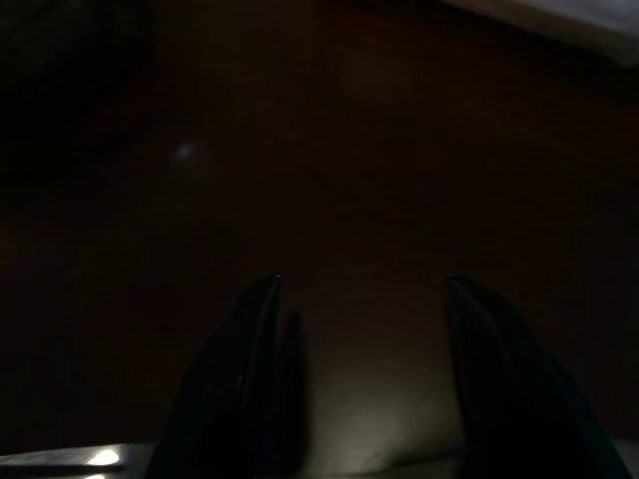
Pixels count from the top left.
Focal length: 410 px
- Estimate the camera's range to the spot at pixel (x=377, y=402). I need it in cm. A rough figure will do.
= 11
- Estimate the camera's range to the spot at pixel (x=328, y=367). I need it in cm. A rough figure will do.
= 11
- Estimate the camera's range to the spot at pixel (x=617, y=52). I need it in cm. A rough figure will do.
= 15
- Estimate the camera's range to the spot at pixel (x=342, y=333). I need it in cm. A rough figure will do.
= 12
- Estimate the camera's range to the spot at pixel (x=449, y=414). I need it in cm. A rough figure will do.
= 10
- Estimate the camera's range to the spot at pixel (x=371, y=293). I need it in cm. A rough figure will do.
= 12
